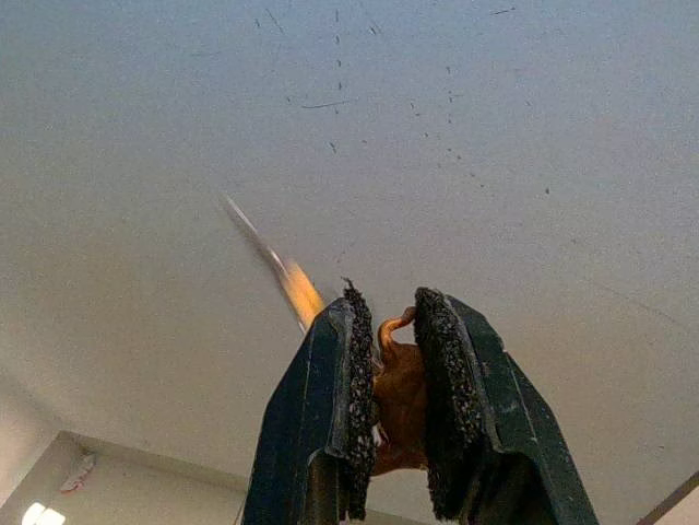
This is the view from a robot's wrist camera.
Please identify which of the orange-brown key fob near <398, 389> and the surface at <314, 57> is nearest the camera.
[1] the orange-brown key fob near <398, 389>
[2] the surface at <314, 57>
-> 1
I'd like the distance from the camera to the surface at <629, 312>.
[1] 11.6 inches
[2] 5.9 inches
-> 1
How far is it from the surface at <260, 462> over to the orange-brown key fob near <398, 389>?
[1] 1.5 inches
[2] 2.9 inches
-> 1
Looking at this photo, what's the depth of the surface at <268, 42>?
[1] 9.2 inches
[2] 14.1 inches
[3] 4.0 inches
[4] 6.1 inches
-> 1
So how far away from us is the surface at <267, 191> in this picture?
[1] 8.1 inches
[2] 12.0 inches
-> 2
How far back from the lens is the surface at <260, 462>?
[1] 2.7 inches
[2] 1.3 inches
-> 1
Tell me if the surface at <556, 426> is beyond 1.6 inches from the camera.
[1] Yes
[2] No
-> 1
what is distance of the surface at <533, 442> to the camera
[1] 1.3 inches
[2] 2.7 inches
-> 2
